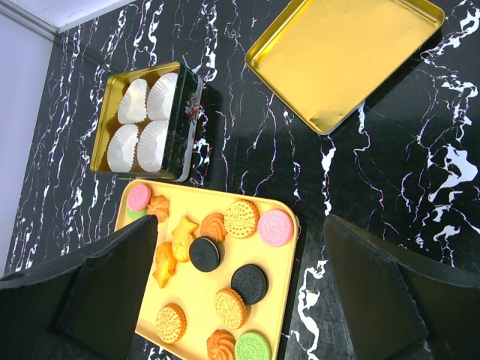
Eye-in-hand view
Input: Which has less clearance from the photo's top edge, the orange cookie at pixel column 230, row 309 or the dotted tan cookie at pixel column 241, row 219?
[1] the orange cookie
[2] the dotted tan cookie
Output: 2
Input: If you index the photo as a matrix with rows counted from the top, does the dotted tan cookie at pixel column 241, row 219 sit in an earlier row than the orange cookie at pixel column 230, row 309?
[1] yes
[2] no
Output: 1
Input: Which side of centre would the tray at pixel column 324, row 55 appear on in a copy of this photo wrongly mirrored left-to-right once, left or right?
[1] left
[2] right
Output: 1
